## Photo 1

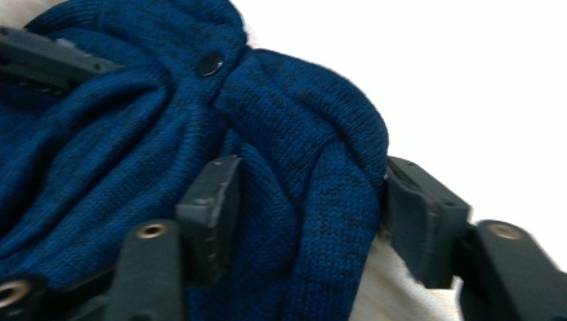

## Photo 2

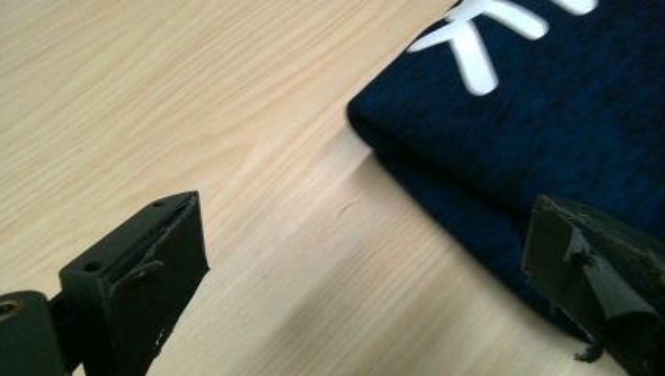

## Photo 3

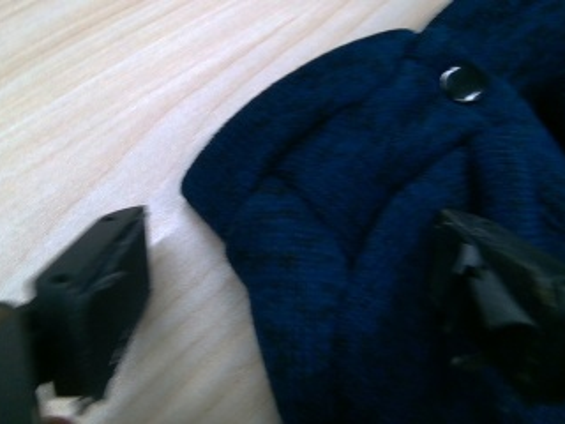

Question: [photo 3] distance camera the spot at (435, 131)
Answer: 9.7 cm

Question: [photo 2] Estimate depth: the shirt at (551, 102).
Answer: 13.4 cm

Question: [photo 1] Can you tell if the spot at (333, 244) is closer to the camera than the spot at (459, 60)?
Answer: Yep

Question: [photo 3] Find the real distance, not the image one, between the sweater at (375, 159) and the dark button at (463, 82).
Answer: 3.4 cm

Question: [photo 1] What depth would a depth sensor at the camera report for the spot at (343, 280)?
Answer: 7.1 cm

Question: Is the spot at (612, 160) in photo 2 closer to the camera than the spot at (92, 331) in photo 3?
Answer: Nope

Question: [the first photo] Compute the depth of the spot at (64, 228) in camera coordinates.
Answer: 8.7 cm

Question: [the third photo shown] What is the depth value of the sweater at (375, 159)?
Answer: 9.1 cm

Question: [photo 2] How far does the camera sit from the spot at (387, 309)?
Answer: 12.8 cm

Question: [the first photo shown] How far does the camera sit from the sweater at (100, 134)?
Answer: 9.4 cm

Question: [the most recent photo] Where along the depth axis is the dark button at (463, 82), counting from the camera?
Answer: 10.1 cm

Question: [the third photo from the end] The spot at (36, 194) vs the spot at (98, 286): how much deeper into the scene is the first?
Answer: 3.6 cm

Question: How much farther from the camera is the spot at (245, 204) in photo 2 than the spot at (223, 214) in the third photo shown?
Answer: 5.3 cm

